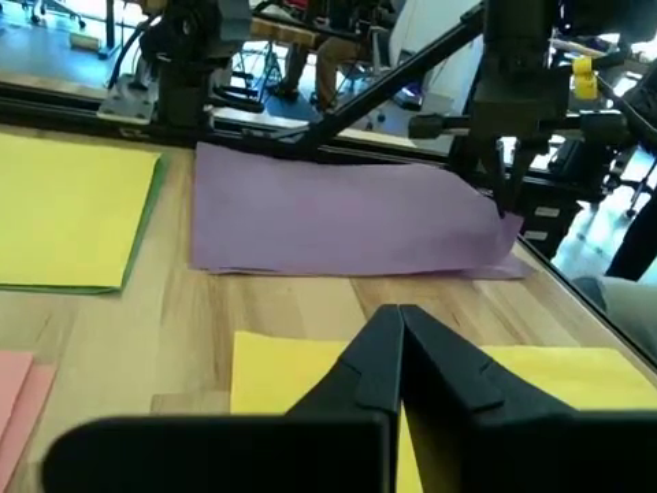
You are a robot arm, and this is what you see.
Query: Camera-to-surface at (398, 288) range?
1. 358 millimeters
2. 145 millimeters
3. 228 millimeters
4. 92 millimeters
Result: 1. 358 millimeters
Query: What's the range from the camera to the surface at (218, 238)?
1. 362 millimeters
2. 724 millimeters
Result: 1. 362 millimeters
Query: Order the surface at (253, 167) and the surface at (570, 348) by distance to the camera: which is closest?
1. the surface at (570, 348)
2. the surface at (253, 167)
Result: 1. the surface at (570, 348)
